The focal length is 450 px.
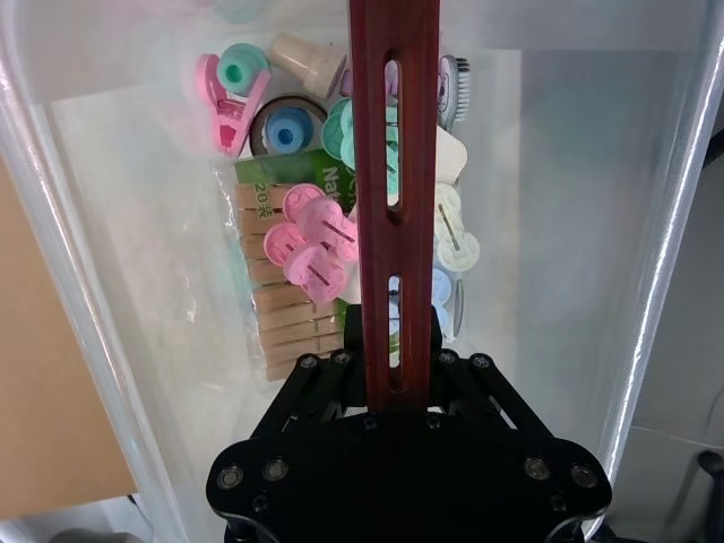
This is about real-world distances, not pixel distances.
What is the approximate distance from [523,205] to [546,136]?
0.158 ft

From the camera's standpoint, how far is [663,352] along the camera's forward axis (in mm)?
1106

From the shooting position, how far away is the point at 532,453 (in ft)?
0.372

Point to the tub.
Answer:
(45,226)

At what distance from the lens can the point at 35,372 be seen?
0.381 meters

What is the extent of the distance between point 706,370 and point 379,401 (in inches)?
53.75

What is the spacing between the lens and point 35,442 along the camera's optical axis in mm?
410

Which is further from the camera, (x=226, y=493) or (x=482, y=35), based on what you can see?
(x=482, y=35)

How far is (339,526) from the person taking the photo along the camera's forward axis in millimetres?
97

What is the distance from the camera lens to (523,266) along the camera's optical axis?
12.93 inches

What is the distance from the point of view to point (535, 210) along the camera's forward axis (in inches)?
12.13

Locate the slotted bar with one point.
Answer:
(395,136)

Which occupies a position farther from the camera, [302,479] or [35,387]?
[35,387]

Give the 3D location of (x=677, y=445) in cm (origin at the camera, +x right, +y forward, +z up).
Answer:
(91.8, 127.2, -50.2)

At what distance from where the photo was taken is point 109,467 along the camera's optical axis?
43.1 cm

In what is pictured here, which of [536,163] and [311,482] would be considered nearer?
[311,482]

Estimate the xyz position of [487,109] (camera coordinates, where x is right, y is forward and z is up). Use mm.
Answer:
(81, 283, 104)

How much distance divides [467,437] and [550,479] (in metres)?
0.022

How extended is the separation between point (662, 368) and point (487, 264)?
3.560 ft
